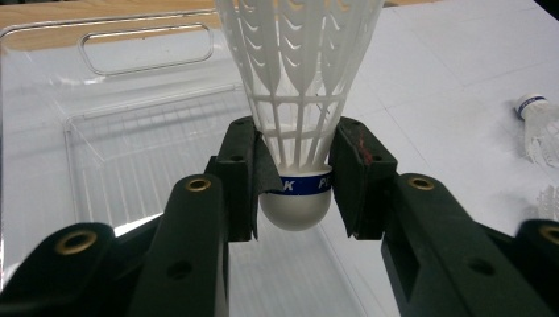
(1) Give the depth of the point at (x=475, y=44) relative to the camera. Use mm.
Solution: Its depth is about 380 mm.
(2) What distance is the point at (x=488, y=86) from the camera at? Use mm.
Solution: I'd estimate 337 mm.
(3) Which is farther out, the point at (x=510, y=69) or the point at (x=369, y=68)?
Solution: the point at (x=510, y=69)
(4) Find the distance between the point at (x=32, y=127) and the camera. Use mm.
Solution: About 211 mm from the camera.
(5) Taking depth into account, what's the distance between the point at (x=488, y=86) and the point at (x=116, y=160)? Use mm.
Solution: Roughly 399 mm.
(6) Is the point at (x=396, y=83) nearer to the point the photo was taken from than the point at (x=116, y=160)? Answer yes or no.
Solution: no
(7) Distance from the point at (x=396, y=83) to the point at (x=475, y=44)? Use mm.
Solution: I'd say 169 mm.
